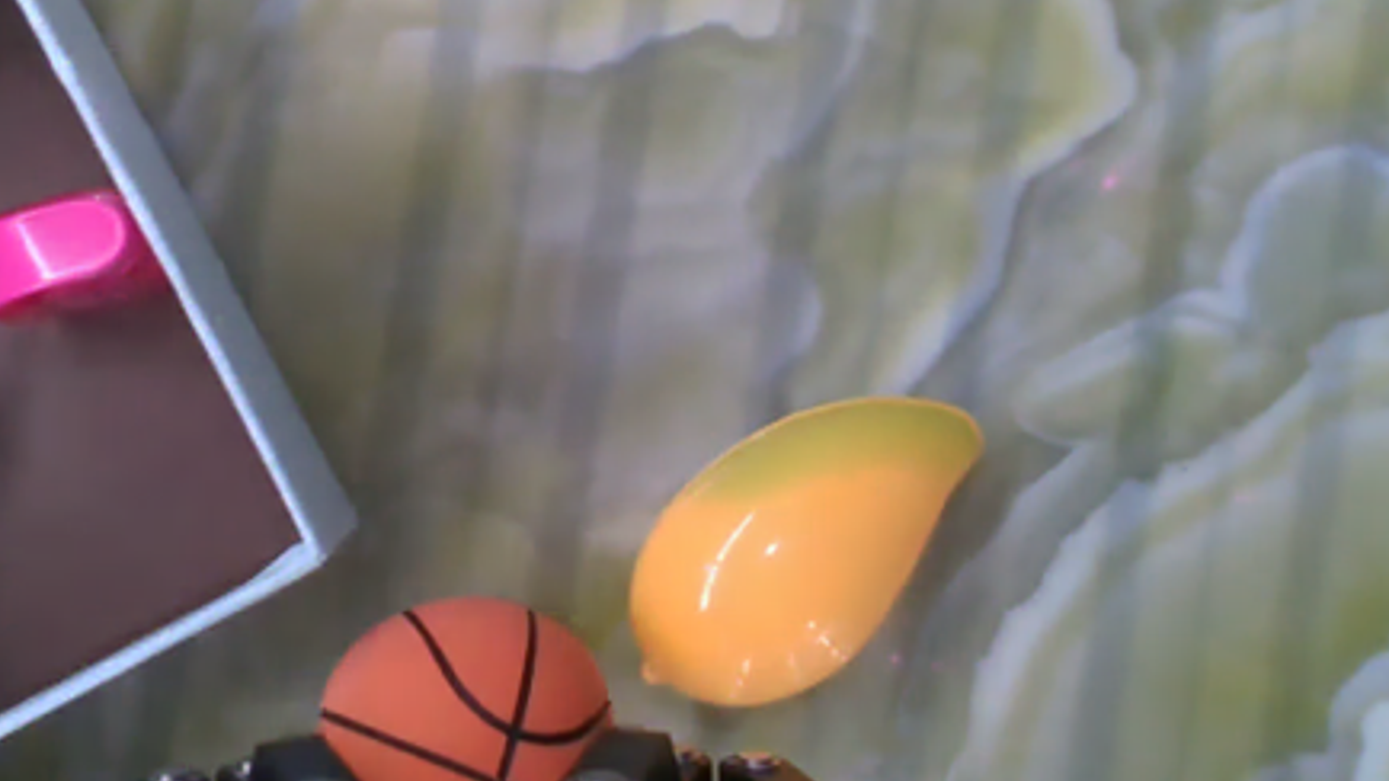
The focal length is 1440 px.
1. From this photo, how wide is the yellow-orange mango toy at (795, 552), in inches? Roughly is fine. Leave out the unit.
2
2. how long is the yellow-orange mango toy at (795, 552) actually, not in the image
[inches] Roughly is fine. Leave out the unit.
3
